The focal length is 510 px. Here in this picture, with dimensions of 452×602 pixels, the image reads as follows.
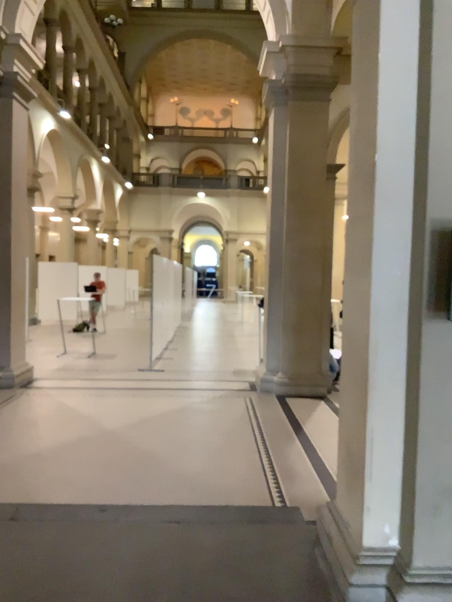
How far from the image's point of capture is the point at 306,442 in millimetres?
4801

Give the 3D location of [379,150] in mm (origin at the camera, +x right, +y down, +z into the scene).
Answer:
(718, -672, 2365)

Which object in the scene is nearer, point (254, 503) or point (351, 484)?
point (351, 484)

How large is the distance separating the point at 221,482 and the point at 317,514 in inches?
31.3

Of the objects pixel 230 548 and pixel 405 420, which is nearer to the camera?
pixel 405 420

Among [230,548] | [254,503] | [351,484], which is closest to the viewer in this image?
[351,484]

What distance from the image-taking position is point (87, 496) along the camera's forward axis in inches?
138

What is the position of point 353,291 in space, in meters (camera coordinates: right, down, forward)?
(0.69, -0.02, 2.72)

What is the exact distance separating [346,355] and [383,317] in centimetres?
55

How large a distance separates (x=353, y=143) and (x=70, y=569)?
9.08 ft

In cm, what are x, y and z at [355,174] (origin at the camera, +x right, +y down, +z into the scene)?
(71, -65, 275)

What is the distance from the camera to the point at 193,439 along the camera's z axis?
4781 mm

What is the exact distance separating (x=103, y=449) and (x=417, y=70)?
12.2 feet

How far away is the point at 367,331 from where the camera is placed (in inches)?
95.0

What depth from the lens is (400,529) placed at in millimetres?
2344

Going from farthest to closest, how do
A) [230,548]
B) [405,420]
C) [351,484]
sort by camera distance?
[230,548] → [351,484] → [405,420]

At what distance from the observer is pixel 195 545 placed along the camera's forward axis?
2932mm

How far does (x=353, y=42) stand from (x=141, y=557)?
10.3 ft

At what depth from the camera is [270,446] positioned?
4.64 meters

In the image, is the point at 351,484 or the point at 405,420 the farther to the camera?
the point at 351,484

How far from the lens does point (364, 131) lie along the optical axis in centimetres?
255

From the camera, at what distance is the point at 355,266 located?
2652 millimetres

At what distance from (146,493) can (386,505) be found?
1.80 meters
